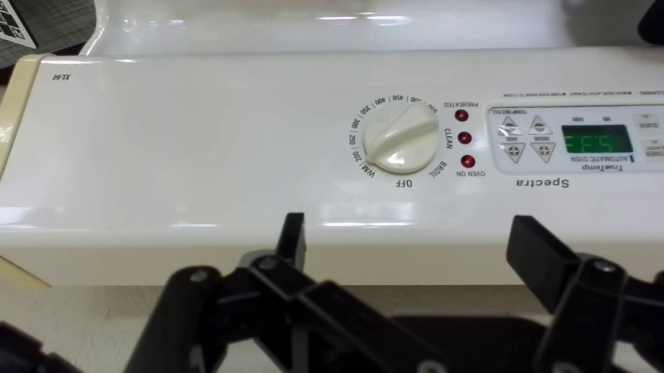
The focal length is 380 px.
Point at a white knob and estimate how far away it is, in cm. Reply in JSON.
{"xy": [402, 127], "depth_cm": 25.0}
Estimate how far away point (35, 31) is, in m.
0.620
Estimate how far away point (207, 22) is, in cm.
41.0
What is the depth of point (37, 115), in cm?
28.2
